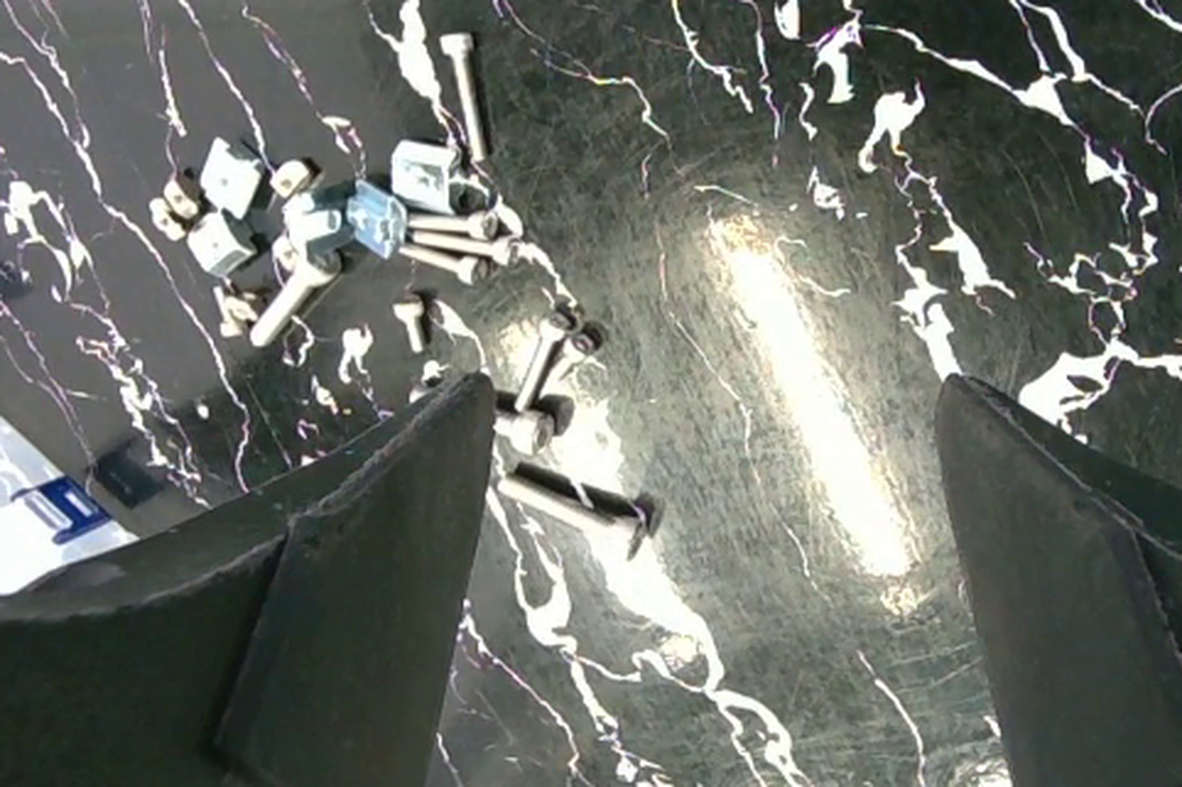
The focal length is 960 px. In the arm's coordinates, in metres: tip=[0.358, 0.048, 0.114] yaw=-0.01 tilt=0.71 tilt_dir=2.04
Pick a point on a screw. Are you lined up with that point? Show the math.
Screw: pixel (312, 273)
Going straight down, the gripper lands at: (866, 253)
Offset right in the image ≈ -0.169 m
Offset up in the image ≈ -0.018 m
Image right, in the arm's axes = (cos(yaw), sin(yaw)) = (cos(-0.01), sin(-0.01)) = (1.000, -0.010)
Image up, in the arm's axes = (-sin(yaw), cos(yaw)) = (0.010, 1.000)
Move = offset right * image right + offset up * image up = -0.169 * (1.000, -0.010) + (-0.018) * (0.010, 1.000) = (-0.169, -0.016) m
Goal = tip + move = (0.358, 0.048) + (-0.169, -0.016) = (0.189, 0.032) m
Distance to move = sqrt((-0.169)^2 + (-0.016)^2) = 0.170 m
Lined up (within 0.02 m)? 0.170 >= 0.02, so no
